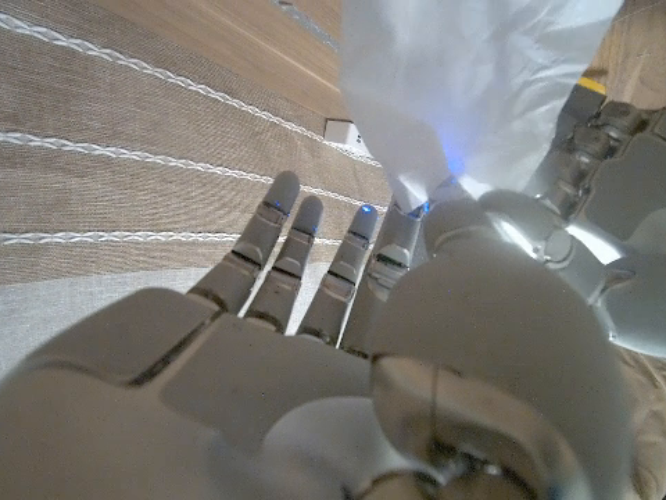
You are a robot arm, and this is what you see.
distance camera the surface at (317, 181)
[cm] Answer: 66.7 cm
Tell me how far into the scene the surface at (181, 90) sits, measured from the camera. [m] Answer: 0.450 m
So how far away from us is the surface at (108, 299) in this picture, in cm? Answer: 44.0 cm
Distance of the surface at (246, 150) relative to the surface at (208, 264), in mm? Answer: 191 mm
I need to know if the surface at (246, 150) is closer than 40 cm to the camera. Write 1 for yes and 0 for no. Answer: 0
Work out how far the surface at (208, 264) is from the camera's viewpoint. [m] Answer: 0.536 m
